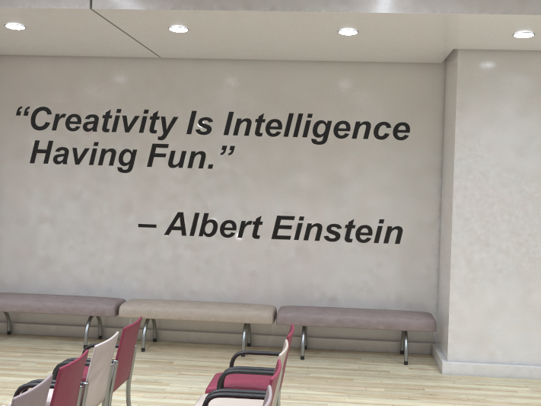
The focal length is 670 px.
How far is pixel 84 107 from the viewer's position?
8.53 m

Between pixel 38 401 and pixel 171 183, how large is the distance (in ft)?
16.1

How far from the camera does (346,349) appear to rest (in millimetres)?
8205

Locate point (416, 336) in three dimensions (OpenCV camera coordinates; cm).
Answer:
(177, 162, 817)

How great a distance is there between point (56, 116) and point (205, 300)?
2975 millimetres

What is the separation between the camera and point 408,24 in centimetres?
615

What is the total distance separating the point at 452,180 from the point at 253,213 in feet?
8.04

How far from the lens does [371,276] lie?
8212 millimetres

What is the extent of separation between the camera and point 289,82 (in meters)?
8.25

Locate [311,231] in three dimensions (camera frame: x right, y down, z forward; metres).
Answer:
(0.51, 0.35, 8.27)

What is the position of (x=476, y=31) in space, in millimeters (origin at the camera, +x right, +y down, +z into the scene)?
(1958, -1626, 6311)

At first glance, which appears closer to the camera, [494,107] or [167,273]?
[494,107]

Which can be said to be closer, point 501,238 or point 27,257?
point 501,238

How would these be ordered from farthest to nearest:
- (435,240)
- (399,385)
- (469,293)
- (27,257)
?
(27,257)
(435,240)
(469,293)
(399,385)

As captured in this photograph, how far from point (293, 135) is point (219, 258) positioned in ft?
5.80

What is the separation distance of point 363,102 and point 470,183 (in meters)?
1.72

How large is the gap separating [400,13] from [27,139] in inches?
203

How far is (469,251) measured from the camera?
724 cm

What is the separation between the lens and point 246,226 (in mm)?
8357

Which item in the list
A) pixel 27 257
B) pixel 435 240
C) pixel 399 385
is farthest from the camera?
pixel 27 257

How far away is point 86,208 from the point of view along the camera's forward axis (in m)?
8.57

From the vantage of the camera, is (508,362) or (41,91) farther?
(41,91)

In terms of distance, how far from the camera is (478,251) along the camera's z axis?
7.23 m
